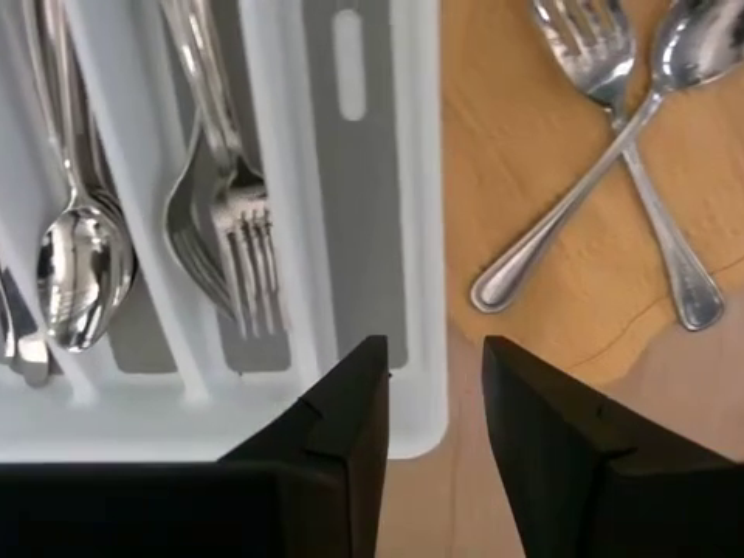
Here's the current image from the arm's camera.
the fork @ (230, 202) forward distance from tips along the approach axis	4.2 inches.
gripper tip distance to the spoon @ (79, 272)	6.9 inches.
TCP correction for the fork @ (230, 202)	3.0 inches left; 0.5 inches up.
